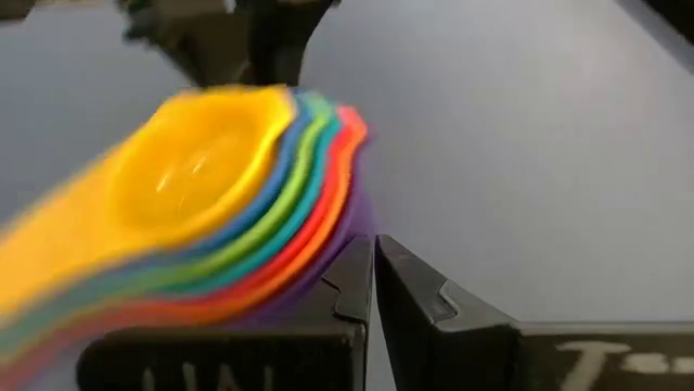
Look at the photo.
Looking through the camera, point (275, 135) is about 107 mm away.
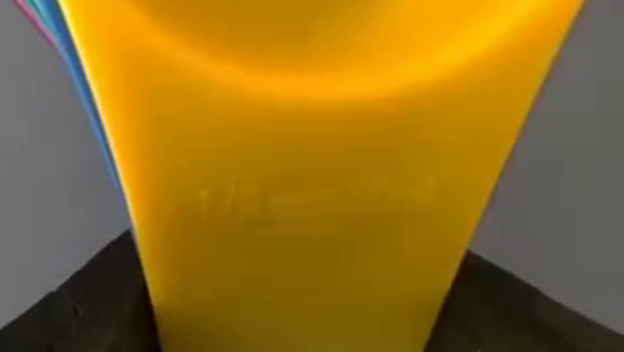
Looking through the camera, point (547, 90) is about 164 mm away.
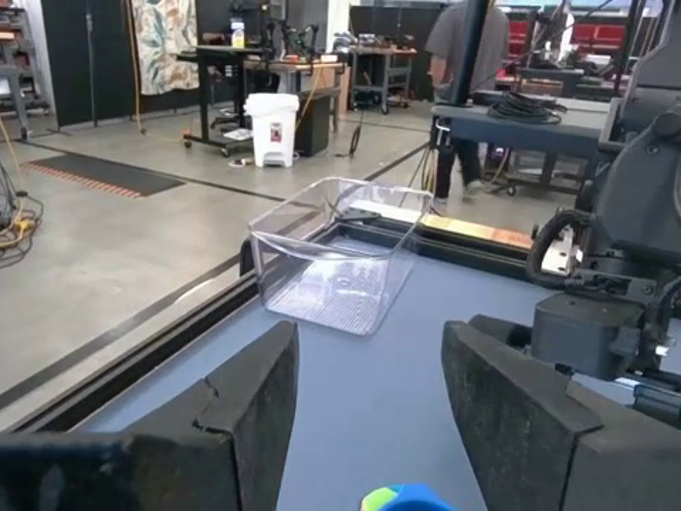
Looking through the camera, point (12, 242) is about 2479 mm away.
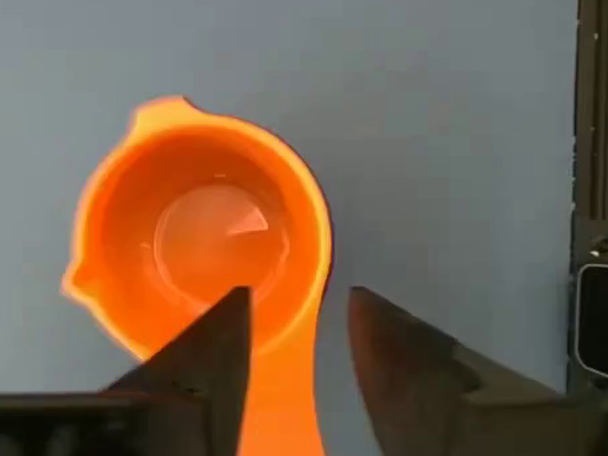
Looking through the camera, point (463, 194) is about 194 mm away.
